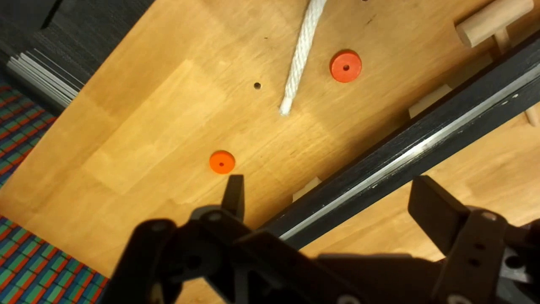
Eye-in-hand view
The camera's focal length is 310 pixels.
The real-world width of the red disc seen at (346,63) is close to 3.8 centimetres.
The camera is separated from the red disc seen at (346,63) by 37.5 centimetres.
